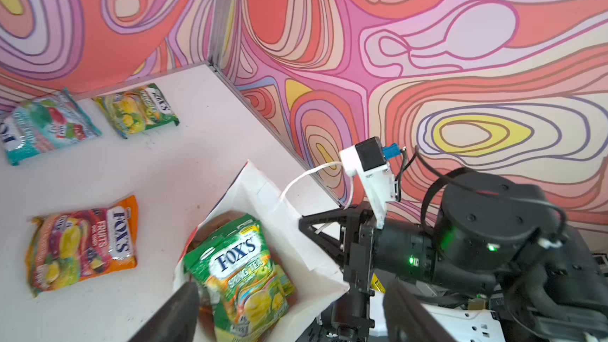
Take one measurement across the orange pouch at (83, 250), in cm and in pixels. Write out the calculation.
True span ≈ 11.4 cm
Edge pixels: (75, 211), (90, 277)
Apparent span = √((90 - 75)² + (277 - 211)²) = 68 px
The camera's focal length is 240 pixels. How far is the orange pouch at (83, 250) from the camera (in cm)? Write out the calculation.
Distance = focal length × true span / apparent span = 240 × 11.4 / 68 = 40.2 cm
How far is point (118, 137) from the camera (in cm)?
56.7
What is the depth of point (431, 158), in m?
0.54
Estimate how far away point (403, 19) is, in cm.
46.0
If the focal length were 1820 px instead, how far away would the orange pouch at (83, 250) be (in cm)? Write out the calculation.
Distance = focal length × true span / apparent span = 1820 × 11.4 / 68 = 305.1 cm
